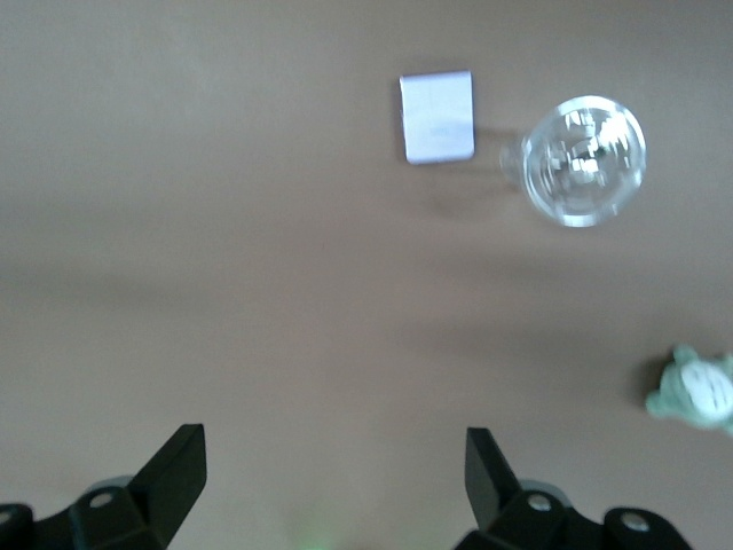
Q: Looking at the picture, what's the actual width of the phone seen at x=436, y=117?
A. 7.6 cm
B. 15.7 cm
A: A
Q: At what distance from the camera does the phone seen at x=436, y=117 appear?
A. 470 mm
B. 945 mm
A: A
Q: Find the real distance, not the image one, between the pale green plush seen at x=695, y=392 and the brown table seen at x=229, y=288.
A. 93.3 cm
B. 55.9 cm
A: B
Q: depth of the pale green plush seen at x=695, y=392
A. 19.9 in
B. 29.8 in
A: A
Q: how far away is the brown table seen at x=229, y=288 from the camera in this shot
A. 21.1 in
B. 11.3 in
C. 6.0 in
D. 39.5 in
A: A
